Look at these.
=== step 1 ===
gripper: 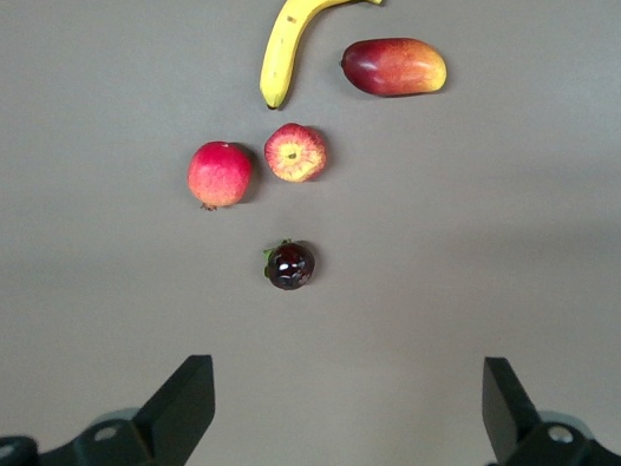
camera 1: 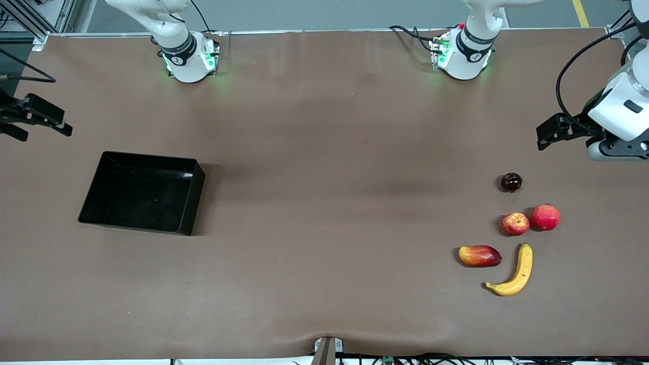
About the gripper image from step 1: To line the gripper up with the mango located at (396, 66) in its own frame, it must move 0.19 m up.
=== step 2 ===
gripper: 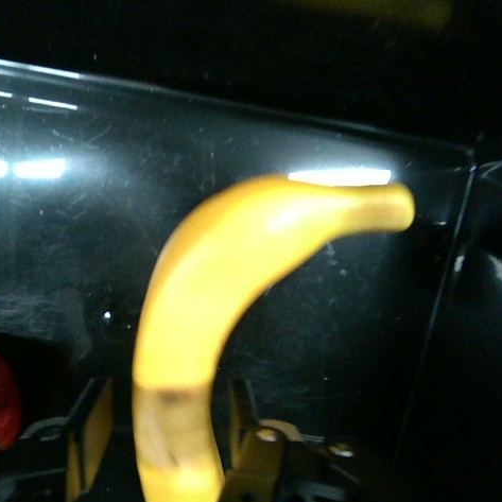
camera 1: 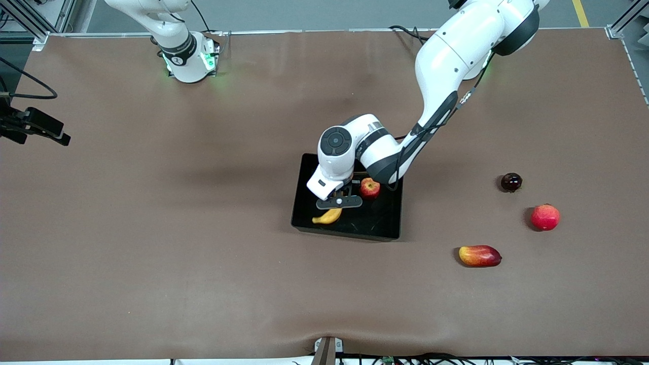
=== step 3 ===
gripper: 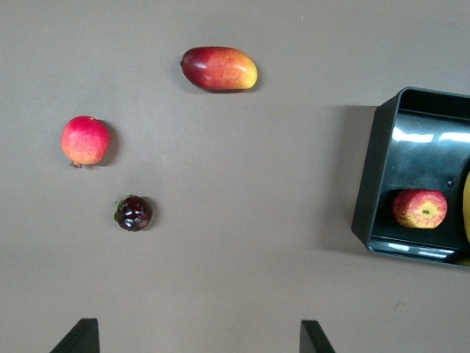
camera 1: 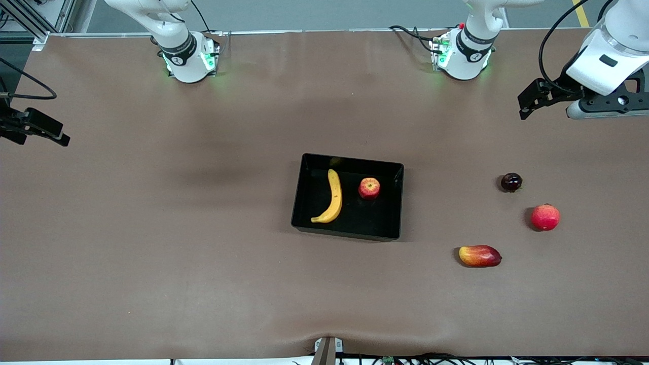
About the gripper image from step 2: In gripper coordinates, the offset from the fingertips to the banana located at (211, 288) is 0.02 m to the right, 0.05 m up and 0.01 m back.
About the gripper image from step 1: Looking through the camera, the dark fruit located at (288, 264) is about 0.57 m away.
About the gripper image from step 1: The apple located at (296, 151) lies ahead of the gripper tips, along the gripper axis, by 0.37 m.
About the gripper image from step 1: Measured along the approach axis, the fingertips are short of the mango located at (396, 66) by 0.37 m.
